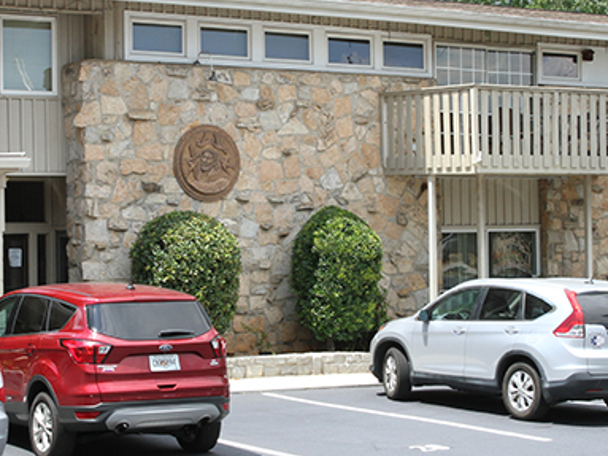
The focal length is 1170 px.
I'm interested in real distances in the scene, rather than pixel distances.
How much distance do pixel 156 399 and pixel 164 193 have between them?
757cm

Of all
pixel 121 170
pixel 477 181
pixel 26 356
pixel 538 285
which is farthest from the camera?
pixel 477 181

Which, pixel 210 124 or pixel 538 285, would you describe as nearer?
pixel 538 285

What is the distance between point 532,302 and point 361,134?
7076 mm

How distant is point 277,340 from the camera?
61.5 ft

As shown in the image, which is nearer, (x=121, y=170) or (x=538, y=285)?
(x=538, y=285)

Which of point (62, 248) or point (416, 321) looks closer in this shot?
point (416, 321)

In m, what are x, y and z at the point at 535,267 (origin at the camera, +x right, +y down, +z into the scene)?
(4.43, 0.75, 22.56)

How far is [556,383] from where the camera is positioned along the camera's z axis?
12.6 metres

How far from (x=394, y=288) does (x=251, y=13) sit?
528cm

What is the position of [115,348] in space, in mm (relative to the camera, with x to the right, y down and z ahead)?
(-1637, 1044, 10154)

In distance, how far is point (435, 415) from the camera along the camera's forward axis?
13660 mm

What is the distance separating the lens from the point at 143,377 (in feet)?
33.6

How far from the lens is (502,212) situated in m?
22.1

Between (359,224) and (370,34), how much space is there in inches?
139

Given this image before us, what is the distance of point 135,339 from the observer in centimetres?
1033

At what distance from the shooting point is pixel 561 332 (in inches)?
500

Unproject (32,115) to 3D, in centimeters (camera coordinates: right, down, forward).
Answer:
(-405, -168, 1733)

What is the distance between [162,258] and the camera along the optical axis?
16.6 metres

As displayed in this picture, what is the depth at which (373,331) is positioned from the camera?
62.8 ft

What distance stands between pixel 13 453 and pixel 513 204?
1325 cm

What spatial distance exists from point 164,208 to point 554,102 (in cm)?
696

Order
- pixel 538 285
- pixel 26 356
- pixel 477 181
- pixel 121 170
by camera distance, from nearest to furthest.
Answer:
pixel 26 356 < pixel 538 285 < pixel 121 170 < pixel 477 181
